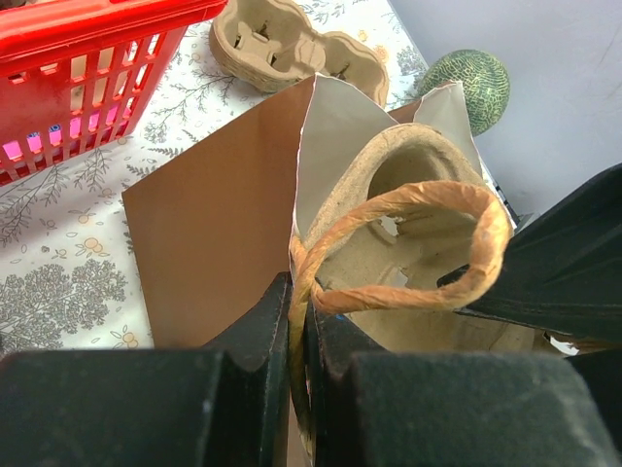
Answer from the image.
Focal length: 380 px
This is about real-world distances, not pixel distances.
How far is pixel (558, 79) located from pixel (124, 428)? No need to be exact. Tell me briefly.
It comes to 0.67 metres.

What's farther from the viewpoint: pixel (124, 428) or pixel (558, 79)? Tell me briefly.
Pixel (558, 79) is deeper.

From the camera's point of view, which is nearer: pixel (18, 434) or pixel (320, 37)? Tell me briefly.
Looks like pixel (18, 434).

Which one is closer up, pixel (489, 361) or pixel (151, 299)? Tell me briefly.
Pixel (489, 361) is nearer the lens.

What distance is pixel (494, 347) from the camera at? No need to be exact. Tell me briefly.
The camera is 0.17 metres from pixel (494, 347).

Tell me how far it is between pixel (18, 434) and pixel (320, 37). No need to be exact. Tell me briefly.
It's about 0.48 metres.

